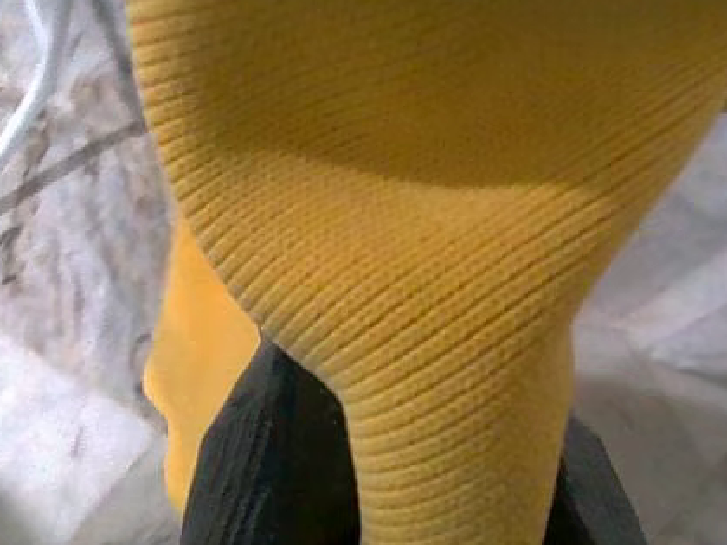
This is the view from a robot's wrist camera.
> From this vantage point, how far off is the surface at <675, 367>? In inches, please. Roughly is fine.
32in
> I'd like to know which is nearer the camera: the surface at <295, 83> or the surface at <7, 423>.
the surface at <295, 83>
> Length of the straight line joining the surface at <7, 423> and the surface at <419, 172>? In inches, please. Roughly is fine.
31in
